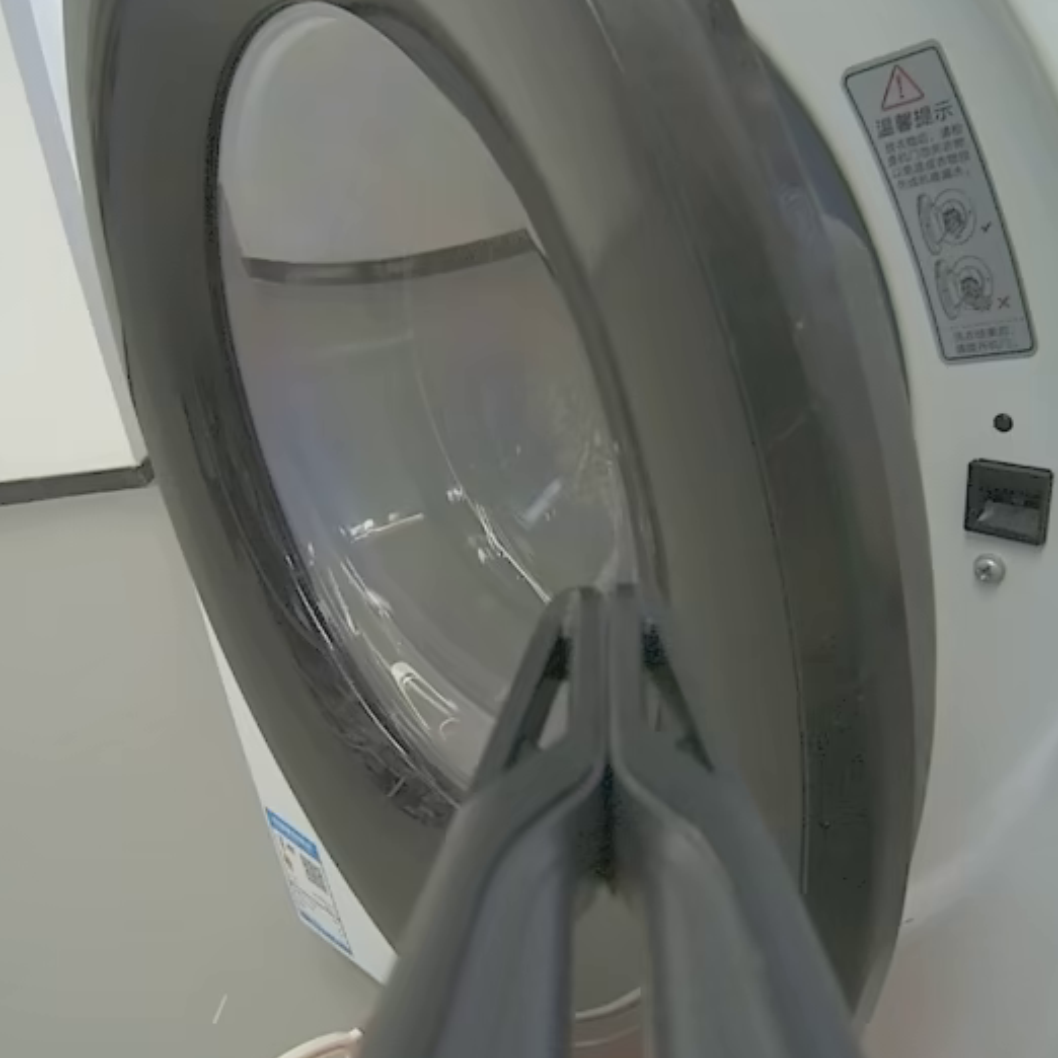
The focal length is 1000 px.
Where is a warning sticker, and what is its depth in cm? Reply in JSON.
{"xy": [904, 98], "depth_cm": 26.4}
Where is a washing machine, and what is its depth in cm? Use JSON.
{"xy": [842, 23], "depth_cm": 26.7}
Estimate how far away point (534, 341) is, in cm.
42.3
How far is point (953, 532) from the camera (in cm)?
30.1
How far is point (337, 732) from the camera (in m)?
0.517
